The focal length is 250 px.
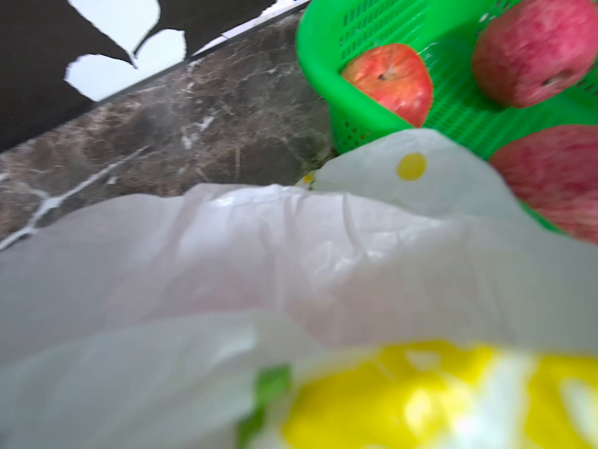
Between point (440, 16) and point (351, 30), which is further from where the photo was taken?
point (440, 16)

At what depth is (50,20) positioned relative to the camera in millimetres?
213

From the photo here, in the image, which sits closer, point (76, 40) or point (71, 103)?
point (76, 40)

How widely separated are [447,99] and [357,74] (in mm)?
130

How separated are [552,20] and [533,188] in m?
0.130

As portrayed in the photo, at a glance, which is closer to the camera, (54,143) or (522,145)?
(522,145)

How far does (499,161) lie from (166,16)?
35.2 centimetres

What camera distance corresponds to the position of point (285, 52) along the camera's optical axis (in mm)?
291

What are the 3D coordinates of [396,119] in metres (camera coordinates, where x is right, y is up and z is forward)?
(0.051, 0.052, 0.136)

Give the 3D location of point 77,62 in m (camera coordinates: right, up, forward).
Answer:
(-0.240, 0.164, 0.247)

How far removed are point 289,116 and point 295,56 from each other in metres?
0.085

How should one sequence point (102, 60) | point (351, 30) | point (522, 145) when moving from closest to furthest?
1. point (522, 145)
2. point (351, 30)
3. point (102, 60)

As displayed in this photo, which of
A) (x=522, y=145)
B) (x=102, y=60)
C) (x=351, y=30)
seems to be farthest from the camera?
(x=102, y=60)

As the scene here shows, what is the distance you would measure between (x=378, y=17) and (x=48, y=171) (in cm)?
33.5

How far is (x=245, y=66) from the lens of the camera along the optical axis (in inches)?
11.11

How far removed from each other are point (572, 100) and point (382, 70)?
0.213m

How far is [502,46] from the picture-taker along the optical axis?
21.6cm

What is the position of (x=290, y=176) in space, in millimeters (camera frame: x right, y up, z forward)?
(-9, 43, 233)

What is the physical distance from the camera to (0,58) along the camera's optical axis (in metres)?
0.210

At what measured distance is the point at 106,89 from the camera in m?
0.282

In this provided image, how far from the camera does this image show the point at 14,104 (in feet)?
0.783

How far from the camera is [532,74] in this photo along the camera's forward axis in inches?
8.28

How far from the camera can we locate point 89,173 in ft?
0.746
